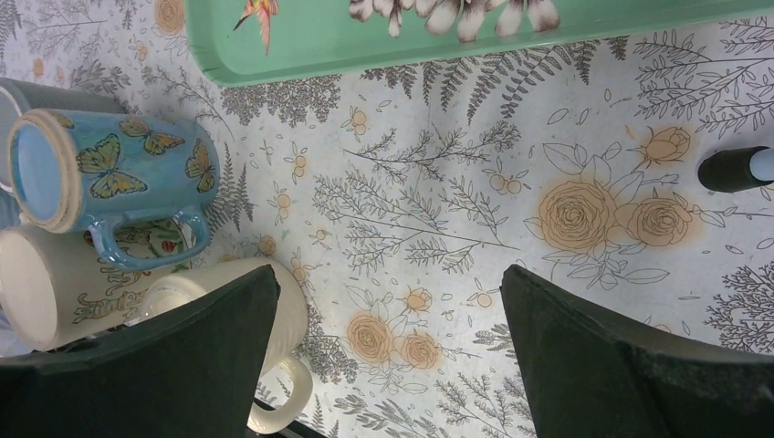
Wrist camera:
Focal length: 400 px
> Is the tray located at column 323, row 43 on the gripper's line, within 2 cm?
no
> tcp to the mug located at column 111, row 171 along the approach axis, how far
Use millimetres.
I'd say 115 mm.
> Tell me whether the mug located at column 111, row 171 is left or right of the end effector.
For the mug located at column 111, row 171, it's left.
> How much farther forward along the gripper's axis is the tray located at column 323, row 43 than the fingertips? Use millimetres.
About 190 mm along the axis.
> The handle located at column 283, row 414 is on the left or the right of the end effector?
The handle located at column 283, row 414? left.
